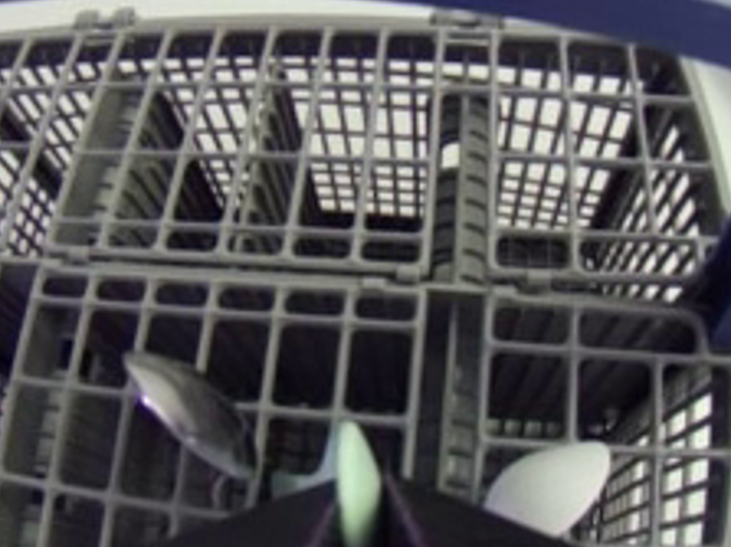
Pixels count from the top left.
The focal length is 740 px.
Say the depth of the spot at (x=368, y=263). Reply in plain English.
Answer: That's 6 inches.
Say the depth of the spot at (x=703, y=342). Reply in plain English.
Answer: That's 5 inches.
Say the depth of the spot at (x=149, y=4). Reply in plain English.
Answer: That's 14 inches.
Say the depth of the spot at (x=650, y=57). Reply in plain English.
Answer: That's 7 inches.
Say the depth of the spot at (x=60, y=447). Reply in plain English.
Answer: That's 6 inches.
